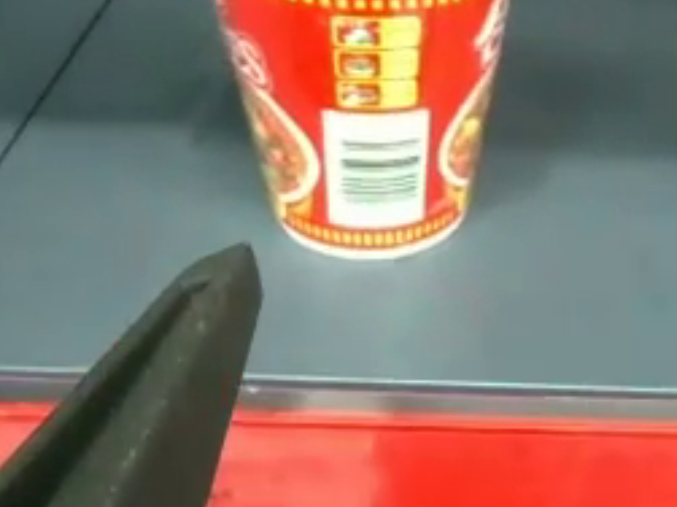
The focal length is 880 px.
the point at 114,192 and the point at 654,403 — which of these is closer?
the point at 654,403

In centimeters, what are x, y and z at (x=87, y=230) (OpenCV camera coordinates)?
(-7.6, -0.7, 30.8)

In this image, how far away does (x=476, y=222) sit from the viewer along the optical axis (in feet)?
0.985

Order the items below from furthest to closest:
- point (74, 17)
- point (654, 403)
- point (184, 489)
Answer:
point (74, 17) → point (654, 403) → point (184, 489)

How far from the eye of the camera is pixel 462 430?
0.238 m

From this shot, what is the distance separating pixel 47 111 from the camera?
36.2 centimetres

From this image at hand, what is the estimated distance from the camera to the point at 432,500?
24.5 centimetres

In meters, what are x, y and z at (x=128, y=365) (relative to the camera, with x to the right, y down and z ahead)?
(-0.022, 0.012, 0.103)

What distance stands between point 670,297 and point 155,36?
0.247m

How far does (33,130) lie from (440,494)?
0.669ft

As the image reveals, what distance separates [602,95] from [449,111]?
0.135 m

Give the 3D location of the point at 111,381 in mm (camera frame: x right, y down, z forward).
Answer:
(-23, 14, 100)

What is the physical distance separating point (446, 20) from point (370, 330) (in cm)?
9.0

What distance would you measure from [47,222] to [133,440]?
23.1 cm

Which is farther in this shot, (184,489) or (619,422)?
(619,422)

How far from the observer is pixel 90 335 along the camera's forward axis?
271 mm

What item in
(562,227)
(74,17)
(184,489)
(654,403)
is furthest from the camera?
(74,17)

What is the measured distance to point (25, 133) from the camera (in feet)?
1.153

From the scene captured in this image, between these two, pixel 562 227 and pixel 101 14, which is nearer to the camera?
pixel 562 227

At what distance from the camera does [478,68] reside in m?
0.256

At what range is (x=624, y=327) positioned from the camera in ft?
0.843

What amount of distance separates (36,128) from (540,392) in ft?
0.699

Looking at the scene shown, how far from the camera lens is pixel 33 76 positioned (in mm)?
380
